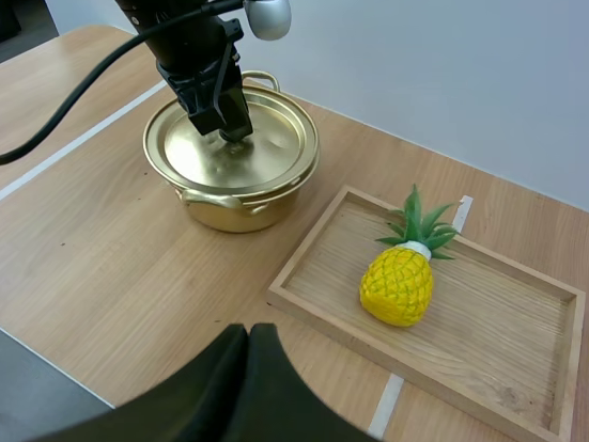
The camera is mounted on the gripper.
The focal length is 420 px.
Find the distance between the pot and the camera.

35.2 cm.

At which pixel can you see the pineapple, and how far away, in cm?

(396,284), 33.4 cm

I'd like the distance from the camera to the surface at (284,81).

59.9 cm.

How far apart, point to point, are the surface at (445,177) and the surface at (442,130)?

6.1 cm.

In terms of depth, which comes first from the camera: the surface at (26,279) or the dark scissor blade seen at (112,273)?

Not visible.

